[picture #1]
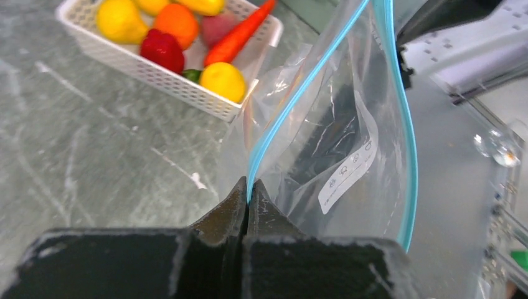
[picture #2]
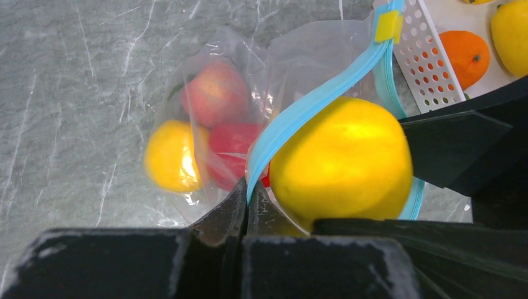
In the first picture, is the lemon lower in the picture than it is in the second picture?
No.
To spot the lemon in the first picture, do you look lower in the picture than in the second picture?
No.
